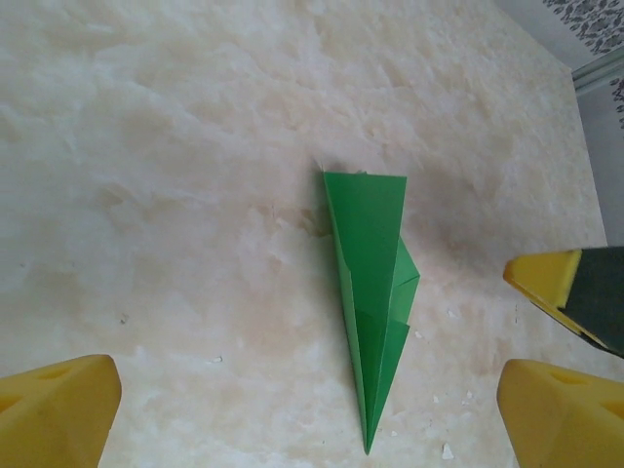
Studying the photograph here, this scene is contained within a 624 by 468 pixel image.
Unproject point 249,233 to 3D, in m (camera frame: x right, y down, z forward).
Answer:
(-0.038, -0.003, 0.257)

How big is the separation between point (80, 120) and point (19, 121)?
0.028m

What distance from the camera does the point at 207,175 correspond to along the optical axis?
0.249m

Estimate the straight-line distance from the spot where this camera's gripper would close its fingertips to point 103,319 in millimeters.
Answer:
148

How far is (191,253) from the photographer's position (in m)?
0.231

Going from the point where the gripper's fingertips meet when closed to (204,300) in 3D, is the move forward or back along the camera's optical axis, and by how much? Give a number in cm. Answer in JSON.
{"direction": "forward", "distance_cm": 13.5}

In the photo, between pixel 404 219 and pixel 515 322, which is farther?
pixel 515 322

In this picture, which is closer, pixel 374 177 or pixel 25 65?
pixel 25 65

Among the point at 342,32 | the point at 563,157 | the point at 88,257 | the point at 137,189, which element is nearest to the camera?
the point at 88,257

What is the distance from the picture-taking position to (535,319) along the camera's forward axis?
1.452 feet

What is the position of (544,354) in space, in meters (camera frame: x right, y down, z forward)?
(0.275, 0.135, 0.437)

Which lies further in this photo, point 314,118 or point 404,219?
point 404,219

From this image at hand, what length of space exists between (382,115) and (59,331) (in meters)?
0.311

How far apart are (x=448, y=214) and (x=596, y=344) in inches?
7.23

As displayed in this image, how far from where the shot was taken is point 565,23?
65.8cm

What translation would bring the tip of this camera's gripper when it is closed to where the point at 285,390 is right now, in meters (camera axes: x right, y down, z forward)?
(-0.014, 0.064, 0.152)

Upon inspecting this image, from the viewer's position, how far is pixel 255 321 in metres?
0.245

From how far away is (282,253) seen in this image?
0.268 meters

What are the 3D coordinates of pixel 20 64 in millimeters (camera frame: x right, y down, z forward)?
(-152, -92, 202)

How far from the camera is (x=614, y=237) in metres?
0.662

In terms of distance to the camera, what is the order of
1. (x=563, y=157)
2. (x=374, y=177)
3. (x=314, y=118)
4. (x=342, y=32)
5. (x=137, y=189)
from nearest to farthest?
(x=137, y=189) → (x=374, y=177) → (x=314, y=118) → (x=342, y=32) → (x=563, y=157)

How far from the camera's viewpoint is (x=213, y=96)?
0.870 ft

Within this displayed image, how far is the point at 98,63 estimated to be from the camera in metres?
0.225

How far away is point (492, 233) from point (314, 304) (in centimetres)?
26.4

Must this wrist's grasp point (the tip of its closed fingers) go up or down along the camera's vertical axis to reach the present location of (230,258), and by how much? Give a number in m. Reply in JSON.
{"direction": "up", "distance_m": 0.021}

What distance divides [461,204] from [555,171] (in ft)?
0.909

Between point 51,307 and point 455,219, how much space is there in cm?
35.5
